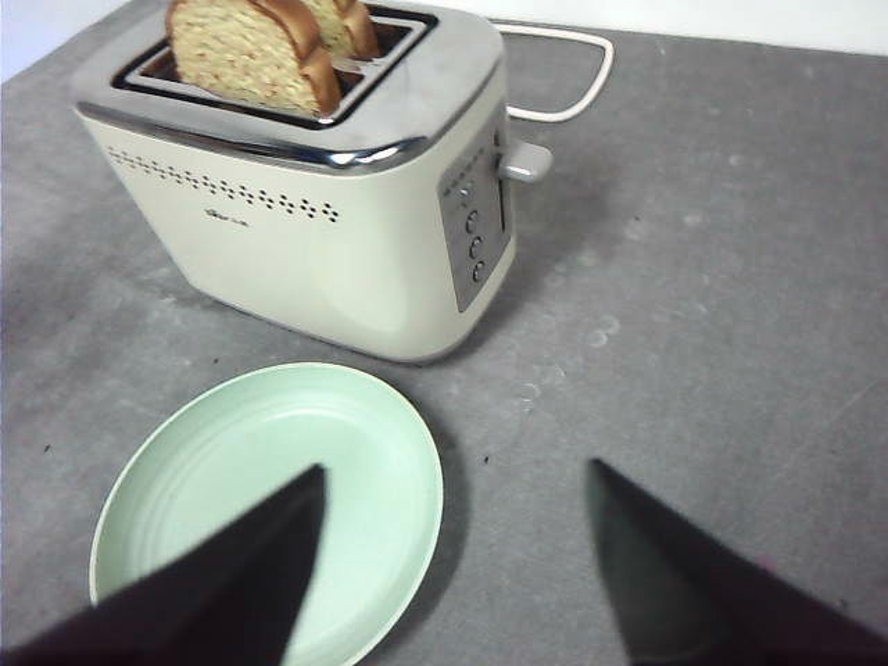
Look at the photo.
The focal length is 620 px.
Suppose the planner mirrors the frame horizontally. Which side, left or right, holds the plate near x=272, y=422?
right
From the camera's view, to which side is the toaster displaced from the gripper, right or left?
left
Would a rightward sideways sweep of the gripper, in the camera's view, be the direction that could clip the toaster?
no
